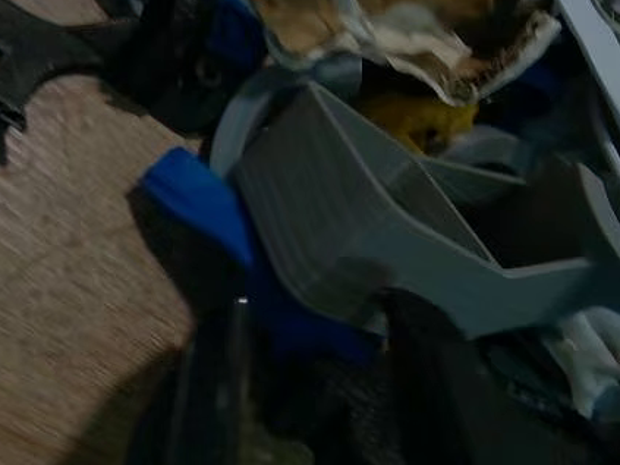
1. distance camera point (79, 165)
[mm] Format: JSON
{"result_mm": 127}
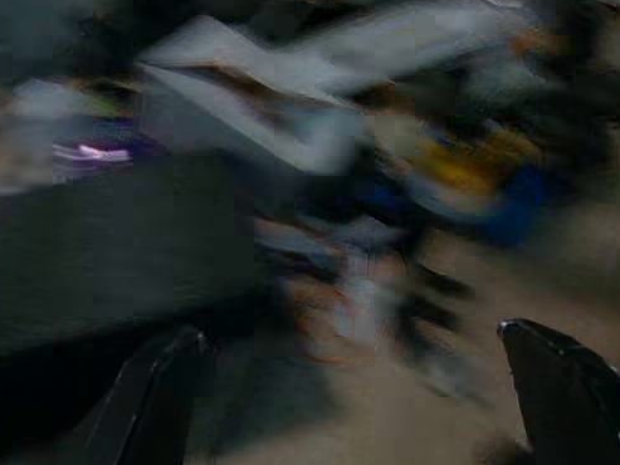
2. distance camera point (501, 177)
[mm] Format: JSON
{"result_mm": 310}
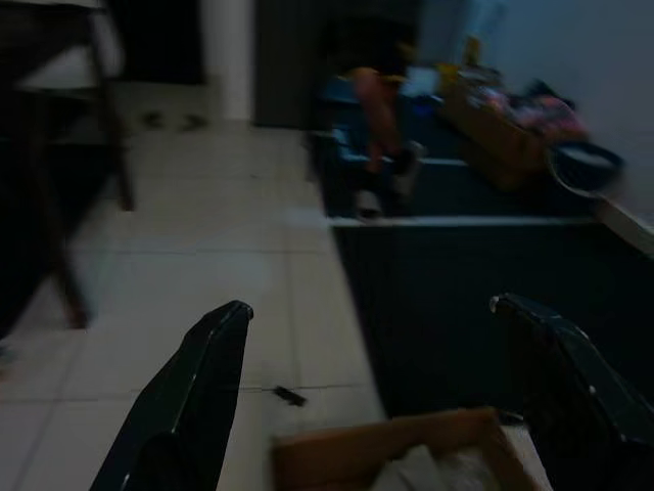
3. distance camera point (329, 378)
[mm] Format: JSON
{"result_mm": 979}
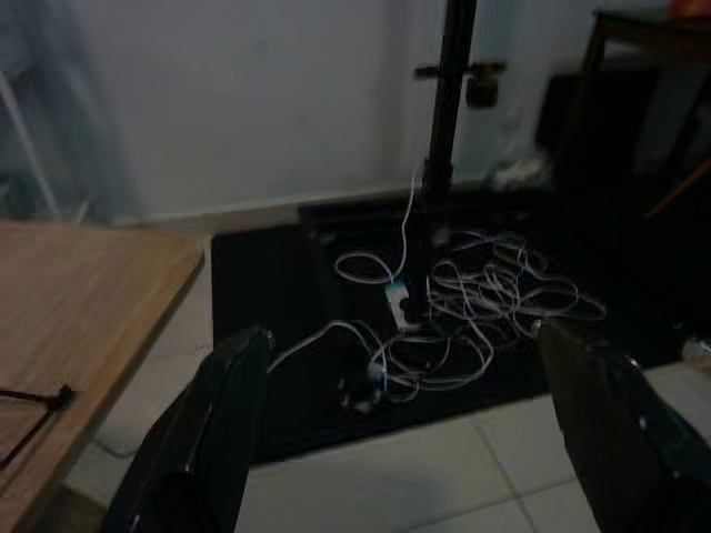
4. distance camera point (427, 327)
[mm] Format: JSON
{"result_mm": 1142}
